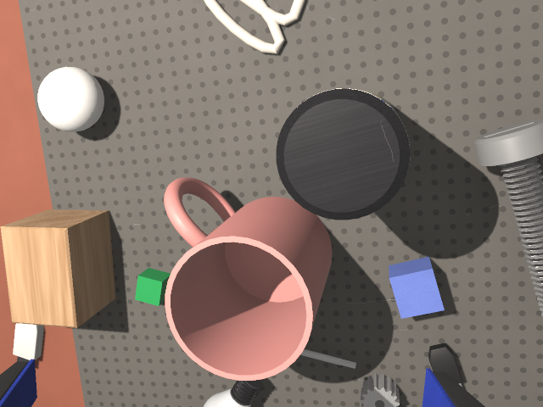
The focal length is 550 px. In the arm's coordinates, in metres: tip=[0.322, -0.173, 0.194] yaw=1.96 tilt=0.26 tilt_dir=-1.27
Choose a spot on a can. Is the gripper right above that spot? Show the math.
Can: at (343, 153)
Where the gripper would land: (319, 212)
Gap right in the picture ≈ 0.021 m
Gap up in the picture ≈ 0.053 m
Picture right, in the arm's axes = (cos(yaw), sin(yaw)) = (cos(1.96), sin(1.96)) = (-0.379, 0.925)
Picture up, in the arm's axes = (-sin(yaw), cos(yaw)) = (-0.925, -0.379)
Move = gap right × picture right + gap up × picture up = 0.021 × (-0.379, 0.925) + 0.053 × (-0.925, -0.379) = (-0.057, -0.001) m
Goal = tip + move = (0.322, -0.173) + (-0.057, -0.001) = (0.265, -0.174) m
Distance to move = √((-0.057)² + (-0.001)²) = 0.057 m
Lined up (within 0.02 m)? 0.057 ≥ 0.02, so no
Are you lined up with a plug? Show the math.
Plug: at (445, 361)
Where the gripper would land: (319, 212)
Gap right in the picture ≈ 0.084 m
Gap up in the picture ≈ -0.087 m
Picture right, in the arm's axes = (cos(yaw), sin(yaw)) = (cos(1.96), sin(1.96)) = (-0.379, 0.925)
Picture up, in the arm's axes = (-sin(yaw), cos(yaw)) = (-0.925, -0.379)
Move = gap right × picture right + gap up × picture up = 0.084 × (-0.379, 0.925) + (-0.087) × (-0.925, -0.379) = (0.049, 0.111) m
Goal = tip + move = (0.322, -0.173) + (0.049, 0.111) = (0.371, -0.062) m
Distance to move = √(0.049² + 0.111²) = 0.121 m
Lined up (within 0.02 m)? 0.121 ≥ 0.02, so no
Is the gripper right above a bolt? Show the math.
Bolt: at (533, 213)
Where the gripper would land: (319, 212)
Gap right in the picture ≈ 0.117 m
Gap up in the picture ≈ 0.015 m
Picture right, in the arm's axes = (cos(yaw), sin(yaw)) = (cos(1.96), sin(1.96)) = (-0.379, 0.925)
Picture up, in the arm's axes = (-sin(yaw), cos(yaw)) = (-0.925, -0.379)
Move = gap right × picture right + gap up × picture up = 0.117 × (-0.379, 0.925) + 0.015 × (-0.925, -0.379) = (-0.058, 0.103) m
Goal = tip + move = (0.322, -0.173) + (-0.058, 0.103) = (0.264, -0.070) m
Distance to move = √((-0.058)² + 0.103²) = 0.118 m
Lined up (within 0.02 m)? 0.118 ≥ 0.02, so no
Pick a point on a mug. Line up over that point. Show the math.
Mug: at (244, 283)
Where the gripper would land: (319, 212)
Gap right in the picture ≈ -0.049 m
Gap up in the picture ≈ -0.053 m
Picture right, in the arm's axes = (cos(yaw), sin(yaw)) = (cos(1.96), sin(1.96)) = (-0.379, 0.925)
Picture up, in the arm's axes = (-sin(yaw), cos(yaw)) = (-0.925, -0.379)
Move = gap right × picture right + gap up × picture up = -0.049 × (-0.379, 0.925) + (-0.053) × (-0.925, -0.379) = (0.068, -0.025) m
Goal = tip + move = (0.322, -0.173) + (0.068, -0.025) = (0.390, -0.198) m
Distance to move = √(0.068² + (-0.025)²) = 0.072 m
Lined up before moving (within 0.02 m)? 0.072 ≥ 0.02, so no
